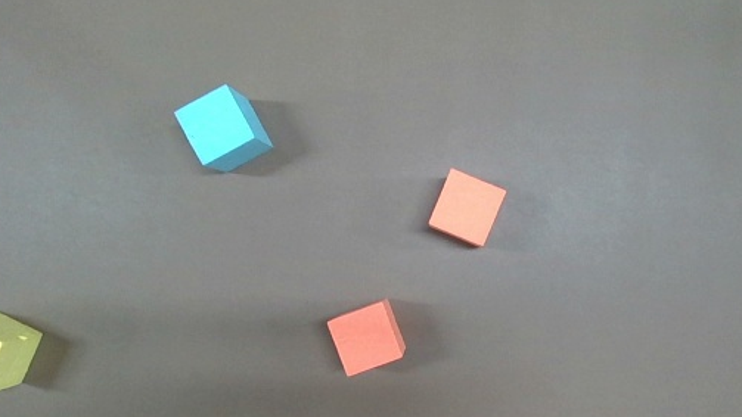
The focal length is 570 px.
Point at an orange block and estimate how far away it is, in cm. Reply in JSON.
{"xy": [471, 201], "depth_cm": 55.8}
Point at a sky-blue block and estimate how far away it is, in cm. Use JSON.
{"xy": [224, 133], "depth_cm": 55.2}
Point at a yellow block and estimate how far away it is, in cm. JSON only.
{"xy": [9, 344], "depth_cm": 57.9}
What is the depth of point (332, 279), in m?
0.62
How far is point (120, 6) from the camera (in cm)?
60.1
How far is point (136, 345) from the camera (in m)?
0.63
